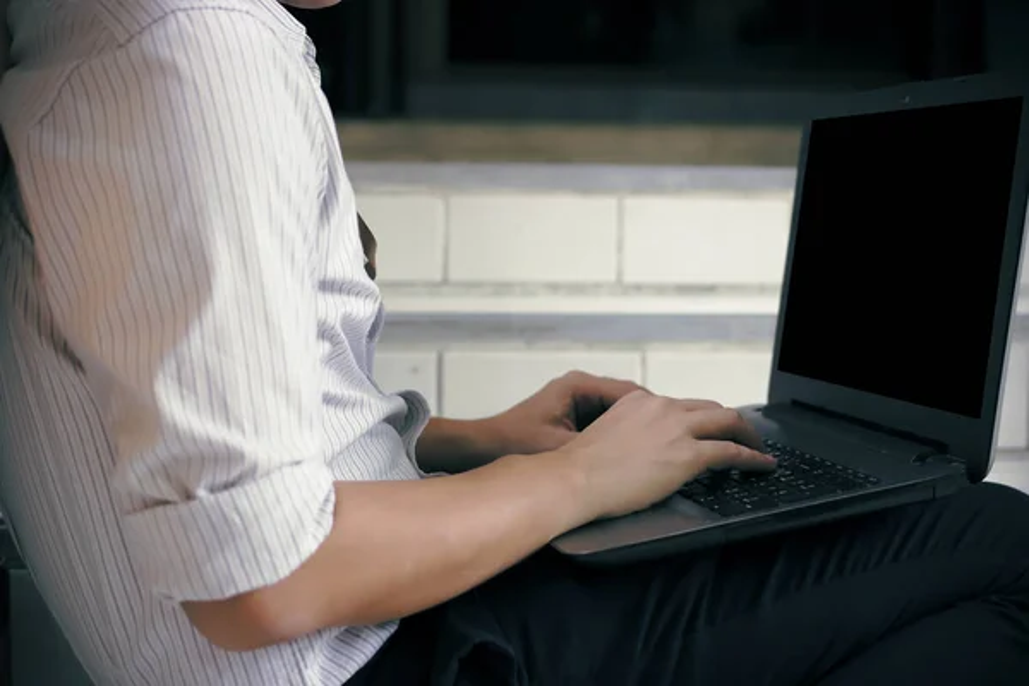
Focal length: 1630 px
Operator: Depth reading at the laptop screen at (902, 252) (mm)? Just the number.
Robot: 1066
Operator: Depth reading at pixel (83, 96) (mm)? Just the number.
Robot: 695
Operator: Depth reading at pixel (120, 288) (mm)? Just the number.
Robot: 682
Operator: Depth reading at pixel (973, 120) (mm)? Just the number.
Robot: 1008
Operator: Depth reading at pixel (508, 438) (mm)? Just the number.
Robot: 1075
